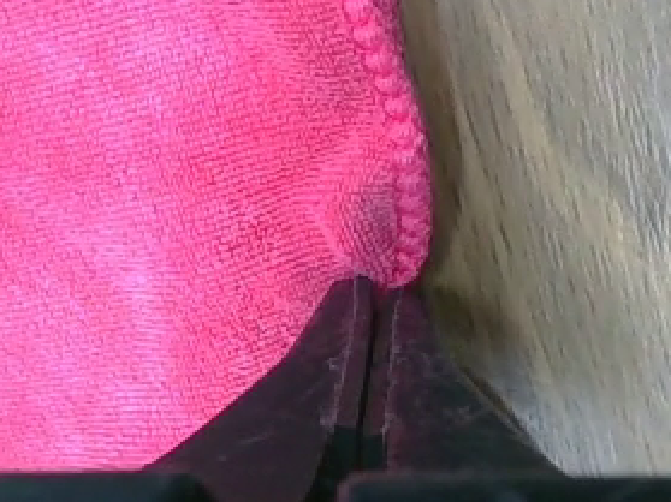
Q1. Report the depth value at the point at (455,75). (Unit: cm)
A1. 13.8 centimeters

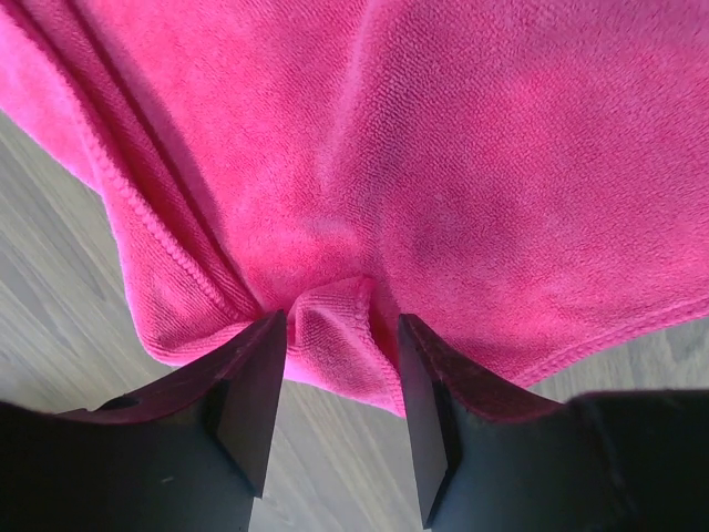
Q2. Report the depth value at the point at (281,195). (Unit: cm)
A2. 16.8 centimeters

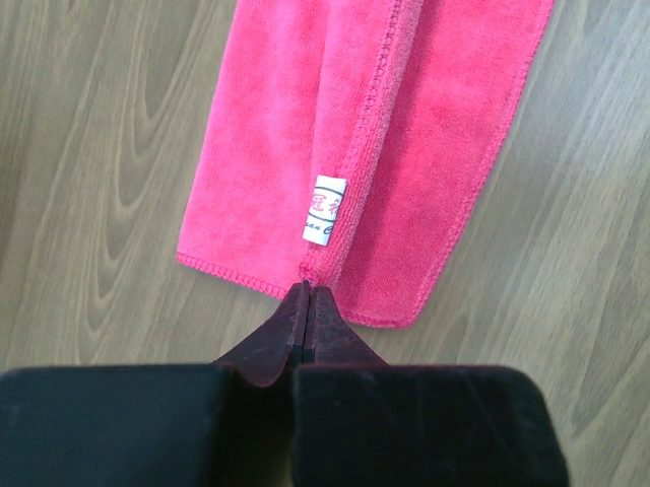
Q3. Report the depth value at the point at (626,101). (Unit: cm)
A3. 18.3 centimeters

